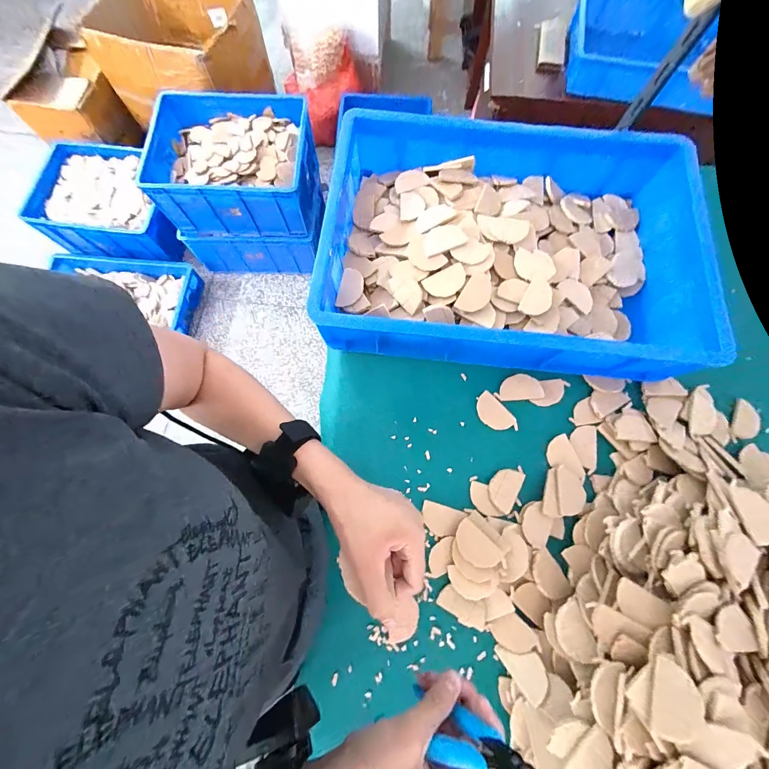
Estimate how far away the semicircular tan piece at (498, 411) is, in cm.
54.8
